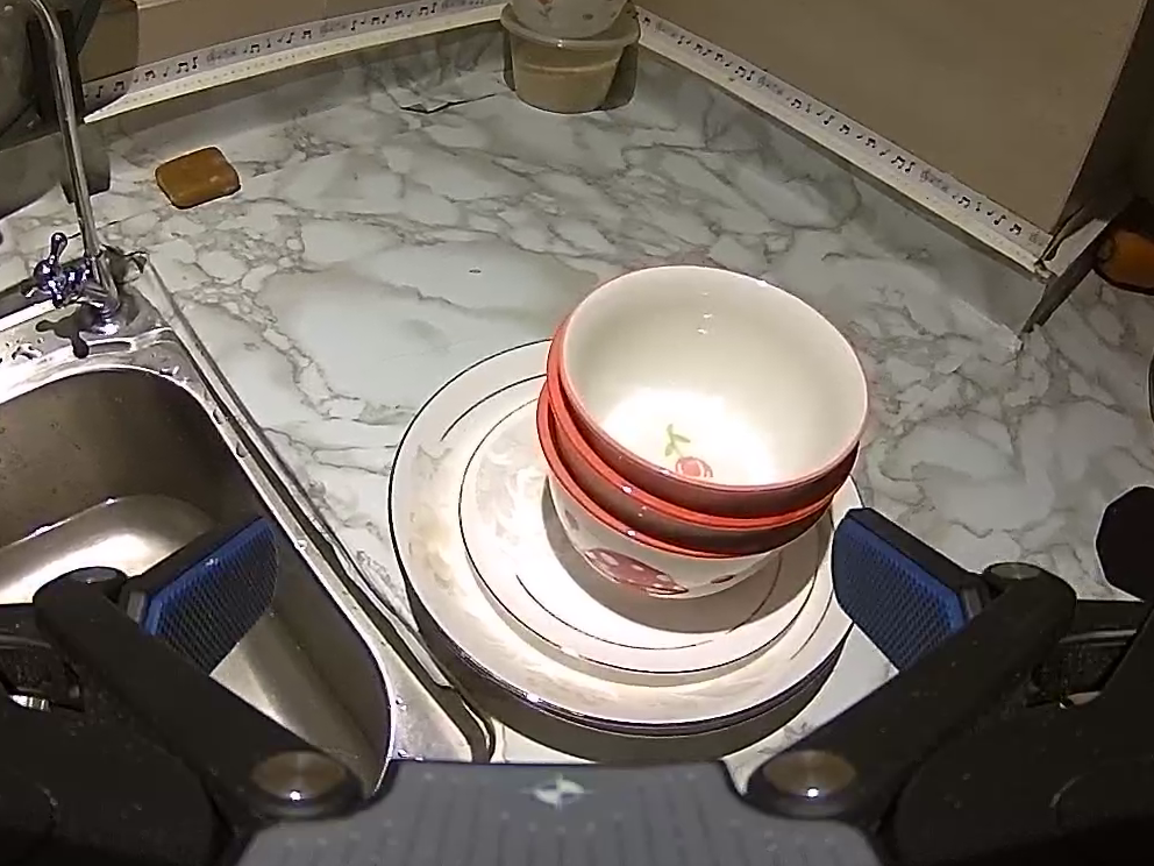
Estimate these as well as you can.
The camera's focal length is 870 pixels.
Edge to edge, how wide is the small bowl seen at (704, 382) (inches)? A rough figure will do. Leave out the unit.
Answer:
4
